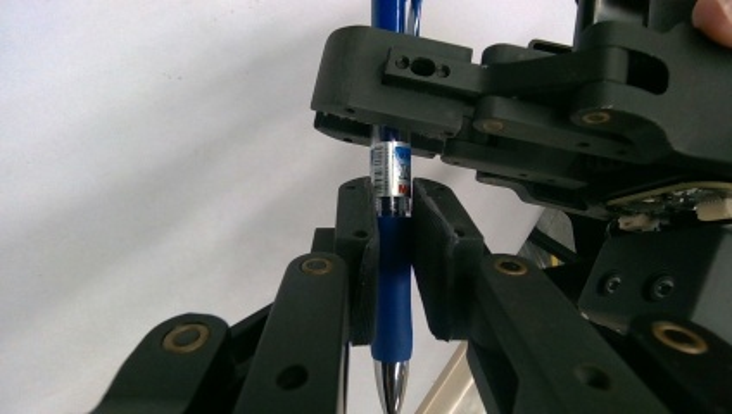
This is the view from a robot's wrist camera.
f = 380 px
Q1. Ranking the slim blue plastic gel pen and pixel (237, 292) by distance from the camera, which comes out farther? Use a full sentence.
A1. Of the slim blue plastic gel pen and pixel (237, 292), the one farther from the camera is pixel (237, 292).

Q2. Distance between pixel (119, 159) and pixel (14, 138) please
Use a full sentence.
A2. The actual distance between pixel (119, 159) and pixel (14, 138) is close to 3.1 centimetres.

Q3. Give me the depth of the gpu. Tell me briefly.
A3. I don't see any gpu in this image.

